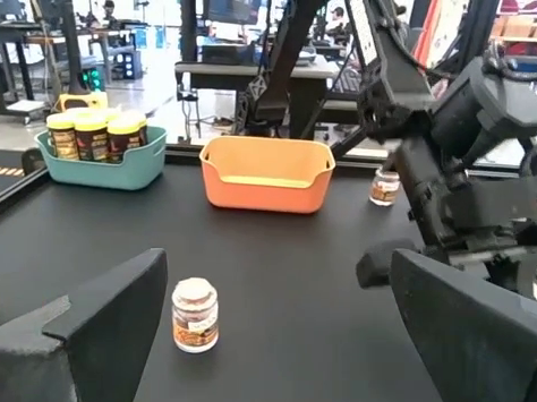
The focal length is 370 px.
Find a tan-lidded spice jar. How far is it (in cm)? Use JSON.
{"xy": [194, 298], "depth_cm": 31.0}
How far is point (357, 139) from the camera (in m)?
0.700
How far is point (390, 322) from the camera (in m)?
0.378
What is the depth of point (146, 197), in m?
0.611
